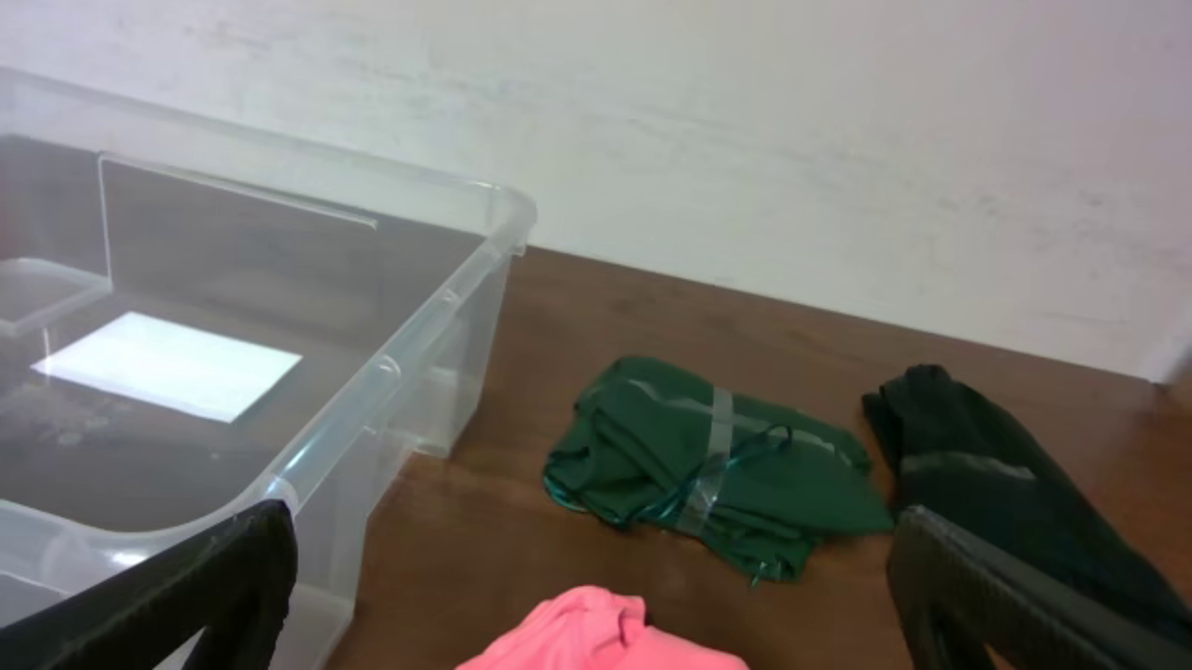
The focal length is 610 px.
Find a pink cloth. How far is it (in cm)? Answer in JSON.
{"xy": [585, 631], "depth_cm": 23.2}
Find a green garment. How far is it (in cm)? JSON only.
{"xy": [796, 495], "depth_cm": 30.8}
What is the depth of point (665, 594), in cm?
29.5
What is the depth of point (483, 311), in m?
0.300
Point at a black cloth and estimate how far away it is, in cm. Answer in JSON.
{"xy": [975, 468], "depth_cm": 36.7}
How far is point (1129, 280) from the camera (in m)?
0.574
